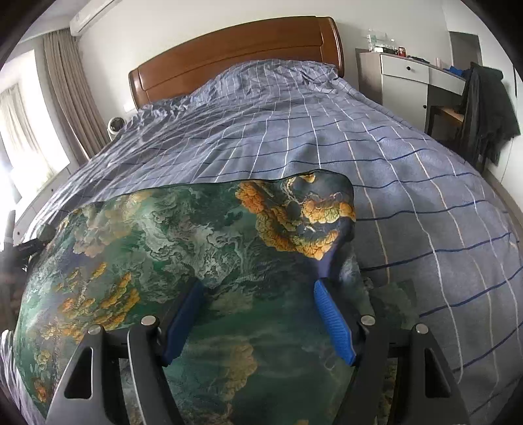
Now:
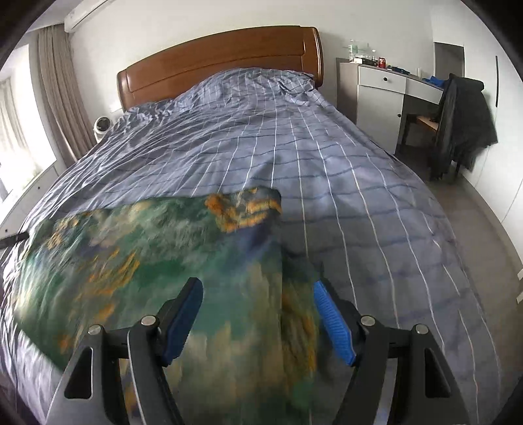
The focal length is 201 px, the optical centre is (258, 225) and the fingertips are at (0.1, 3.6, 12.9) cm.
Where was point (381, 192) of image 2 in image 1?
[452, 181]
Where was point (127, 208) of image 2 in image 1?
[123, 199]
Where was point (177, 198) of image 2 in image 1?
[191, 186]
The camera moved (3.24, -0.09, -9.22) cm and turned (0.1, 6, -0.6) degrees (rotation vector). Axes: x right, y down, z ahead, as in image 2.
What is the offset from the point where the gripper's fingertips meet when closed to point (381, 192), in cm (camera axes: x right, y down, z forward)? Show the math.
In image 1: (452, 181)
Lens distortion: too large to triangulate
Depth: about 27.6 cm
Right of the camera: about 19.8 cm
Down from the camera: about -5.3 cm
Offset = (right, down, depth) - fingertips = (19.8, -5.3, 27.6) - (0.1, 3.6, 12.9) = (19.7, -8.9, 14.7) cm
Would the fingertips close on that exact spot? no
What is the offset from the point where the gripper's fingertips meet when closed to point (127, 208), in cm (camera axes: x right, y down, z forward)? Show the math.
In image 1: (123, 199)
Lens distortion: too large to triangulate
Depth: about 27.0 cm
Right of the camera: about -20.9 cm
Down from the camera: about -2.7 cm
Offset = (right, down, depth) - fingertips = (-20.9, -2.7, 27.0) - (0.1, 3.6, 12.9) = (-21.0, -6.3, 14.1) cm
Would the fingertips close on that exact spot? no
